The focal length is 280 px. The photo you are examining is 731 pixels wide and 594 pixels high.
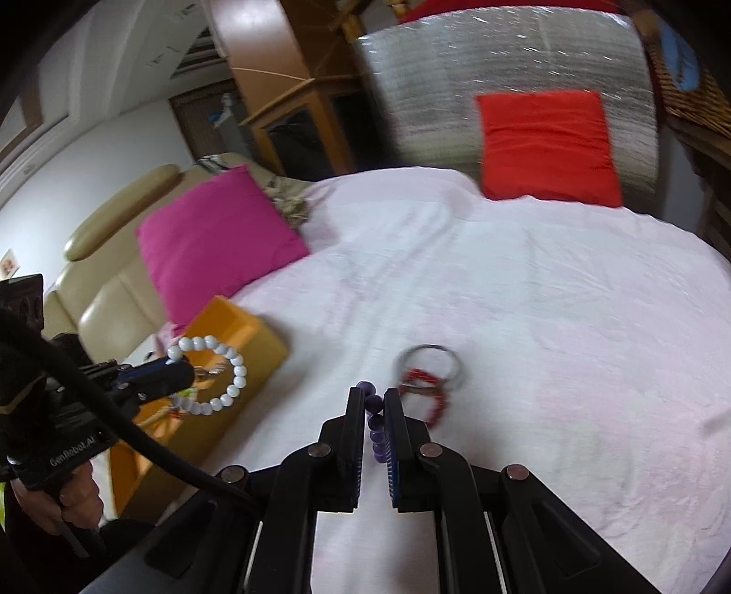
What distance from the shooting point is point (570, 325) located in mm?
245

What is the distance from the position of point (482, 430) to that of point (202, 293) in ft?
1.978

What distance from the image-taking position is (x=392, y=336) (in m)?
0.328

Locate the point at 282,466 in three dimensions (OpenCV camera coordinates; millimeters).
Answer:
(-25, 41, 70)

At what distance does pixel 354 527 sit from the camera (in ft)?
0.599

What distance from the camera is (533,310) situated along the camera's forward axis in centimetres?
27.9

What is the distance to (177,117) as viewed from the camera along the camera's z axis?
2734 mm

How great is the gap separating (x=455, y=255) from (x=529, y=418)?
28.7 cm

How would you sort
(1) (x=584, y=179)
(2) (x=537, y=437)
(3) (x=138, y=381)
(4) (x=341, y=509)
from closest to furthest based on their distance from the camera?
(4) (x=341, y=509), (3) (x=138, y=381), (2) (x=537, y=437), (1) (x=584, y=179)

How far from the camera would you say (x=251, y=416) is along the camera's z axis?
0.990 ft

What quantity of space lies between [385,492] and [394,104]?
110.4 cm

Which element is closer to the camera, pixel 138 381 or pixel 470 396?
pixel 138 381

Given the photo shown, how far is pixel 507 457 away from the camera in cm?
18.4

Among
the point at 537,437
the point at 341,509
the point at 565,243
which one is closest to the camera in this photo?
the point at 341,509

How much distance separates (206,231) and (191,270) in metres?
0.098

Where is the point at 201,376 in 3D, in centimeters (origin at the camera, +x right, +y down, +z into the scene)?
(-26.6, 8.6, 38.0)

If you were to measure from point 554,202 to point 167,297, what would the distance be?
89.8 cm

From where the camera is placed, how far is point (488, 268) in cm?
36.4

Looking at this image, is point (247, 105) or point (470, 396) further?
point (247, 105)

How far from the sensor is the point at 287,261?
61.7 centimetres

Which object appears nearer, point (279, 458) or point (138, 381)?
point (138, 381)

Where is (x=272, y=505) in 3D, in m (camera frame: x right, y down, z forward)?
(-0.024, 0.044, 0.054)

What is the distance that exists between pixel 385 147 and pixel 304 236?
0.561 meters
